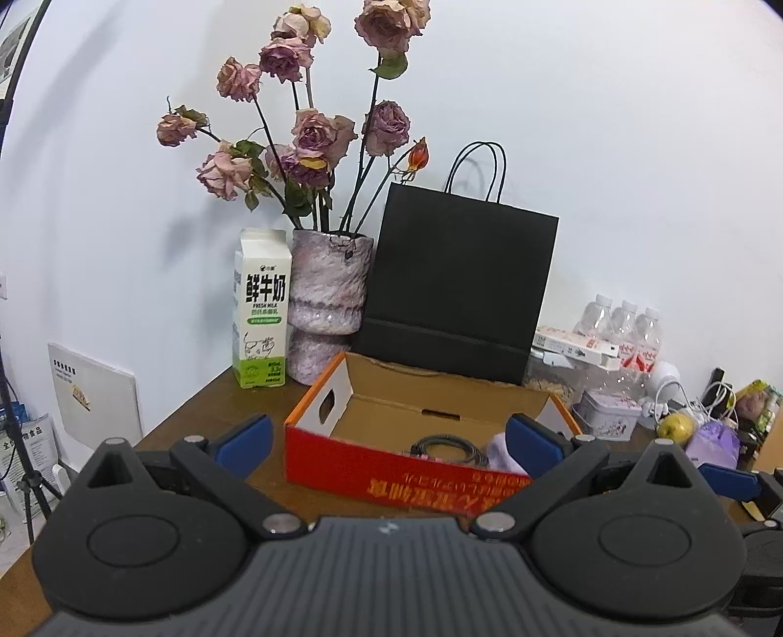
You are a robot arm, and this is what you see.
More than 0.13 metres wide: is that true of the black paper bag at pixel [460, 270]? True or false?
true
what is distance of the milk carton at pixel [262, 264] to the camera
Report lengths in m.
0.477 metres
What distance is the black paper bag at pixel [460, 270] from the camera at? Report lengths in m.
0.508 metres
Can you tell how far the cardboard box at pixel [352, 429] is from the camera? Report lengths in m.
0.465 metres
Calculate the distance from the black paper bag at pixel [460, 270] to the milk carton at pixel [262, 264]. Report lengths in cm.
27.8 centimetres
